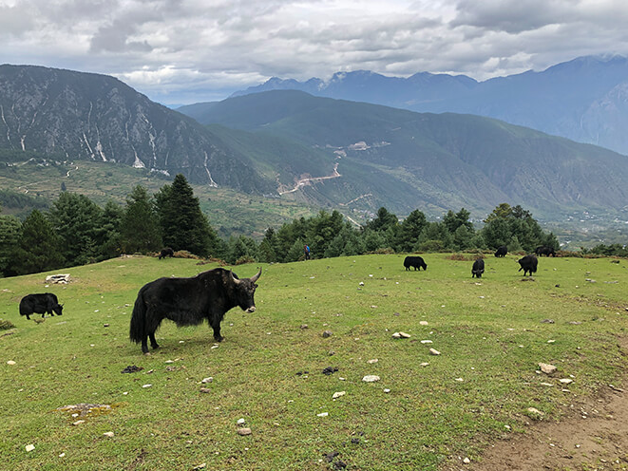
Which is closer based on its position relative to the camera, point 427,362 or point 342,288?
point 427,362

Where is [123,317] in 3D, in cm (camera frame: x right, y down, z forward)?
(-899, 390, 1670)

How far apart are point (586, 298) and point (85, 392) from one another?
65.3 feet

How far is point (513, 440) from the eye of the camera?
5612mm

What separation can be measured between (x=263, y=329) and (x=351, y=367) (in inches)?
197

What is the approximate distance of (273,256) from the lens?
7729 centimetres

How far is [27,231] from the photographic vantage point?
44.1 m

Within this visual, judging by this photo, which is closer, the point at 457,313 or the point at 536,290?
the point at 457,313

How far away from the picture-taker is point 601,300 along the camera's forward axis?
16223 mm

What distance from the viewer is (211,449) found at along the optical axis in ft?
18.0

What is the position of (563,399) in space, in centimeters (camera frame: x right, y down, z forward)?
(466, 307, 675)

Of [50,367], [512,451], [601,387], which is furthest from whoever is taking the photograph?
[50,367]

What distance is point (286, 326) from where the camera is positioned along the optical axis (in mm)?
12747

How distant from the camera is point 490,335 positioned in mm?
10245

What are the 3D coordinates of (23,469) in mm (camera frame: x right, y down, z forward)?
(-4267, 3440, 5156)

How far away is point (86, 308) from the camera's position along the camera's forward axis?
21595 millimetres

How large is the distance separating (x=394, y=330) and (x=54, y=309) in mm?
19588

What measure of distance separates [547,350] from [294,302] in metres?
10.7

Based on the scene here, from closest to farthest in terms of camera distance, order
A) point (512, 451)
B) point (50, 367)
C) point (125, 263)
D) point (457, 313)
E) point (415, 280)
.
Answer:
1. point (512, 451)
2. point (50, 367)
3. point (457, 313)
4. point (415, 280)
5. point (125, 263)

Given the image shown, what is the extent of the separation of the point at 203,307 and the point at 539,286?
62.2 feet

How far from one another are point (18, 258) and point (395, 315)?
50257mm

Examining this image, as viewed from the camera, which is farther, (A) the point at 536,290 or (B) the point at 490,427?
(A) the point at 536,290

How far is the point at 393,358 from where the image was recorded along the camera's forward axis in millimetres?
8815
